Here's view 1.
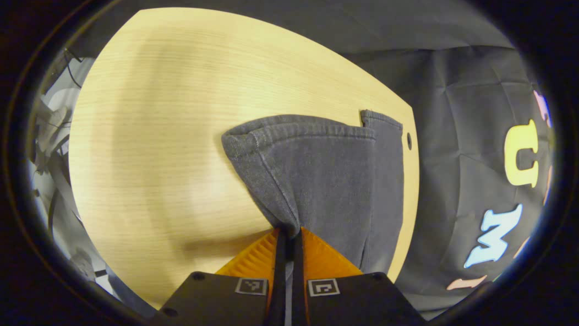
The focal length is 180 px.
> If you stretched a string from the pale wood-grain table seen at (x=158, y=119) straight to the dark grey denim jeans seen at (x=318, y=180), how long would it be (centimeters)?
16.3 cm
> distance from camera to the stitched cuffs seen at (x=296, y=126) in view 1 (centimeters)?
16.6 cm
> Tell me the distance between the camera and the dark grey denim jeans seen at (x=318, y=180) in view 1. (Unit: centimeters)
18.3 cm
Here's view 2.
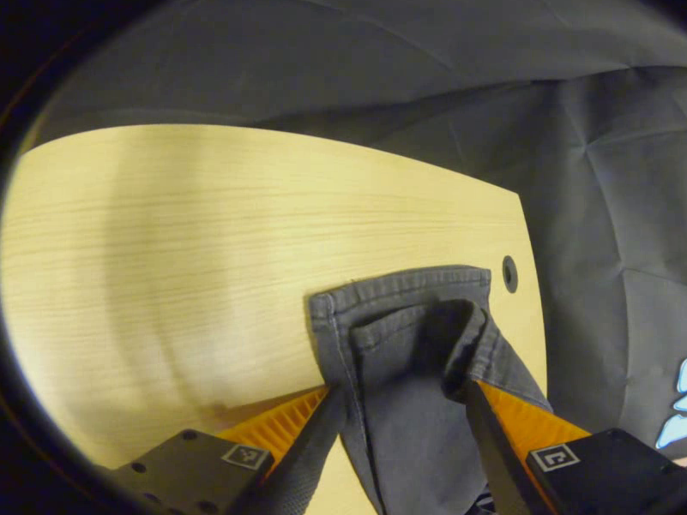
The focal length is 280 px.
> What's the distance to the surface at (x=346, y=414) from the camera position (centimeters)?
14.8 cm
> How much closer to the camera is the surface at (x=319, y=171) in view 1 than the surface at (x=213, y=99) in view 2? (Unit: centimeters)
41.8 cm
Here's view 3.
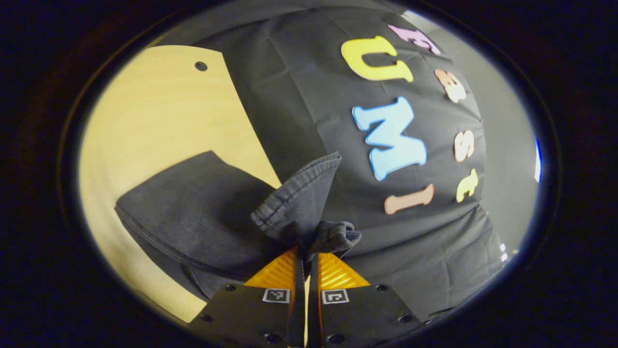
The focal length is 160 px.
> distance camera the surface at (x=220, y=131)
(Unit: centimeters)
24.7 cm
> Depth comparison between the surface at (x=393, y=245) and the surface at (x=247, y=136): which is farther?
The surface at (x=393, y=245)
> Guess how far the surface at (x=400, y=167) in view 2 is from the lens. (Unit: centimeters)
27.0 cm
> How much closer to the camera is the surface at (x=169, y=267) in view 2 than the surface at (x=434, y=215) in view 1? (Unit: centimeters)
53.1 cm
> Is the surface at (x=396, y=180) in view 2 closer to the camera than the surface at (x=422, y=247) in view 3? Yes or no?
Yes
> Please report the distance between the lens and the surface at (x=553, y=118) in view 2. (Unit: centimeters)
59.6 cm
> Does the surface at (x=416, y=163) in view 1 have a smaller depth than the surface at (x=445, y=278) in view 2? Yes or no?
No
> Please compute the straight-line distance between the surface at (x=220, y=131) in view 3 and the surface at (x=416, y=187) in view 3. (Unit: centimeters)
77.3 cm
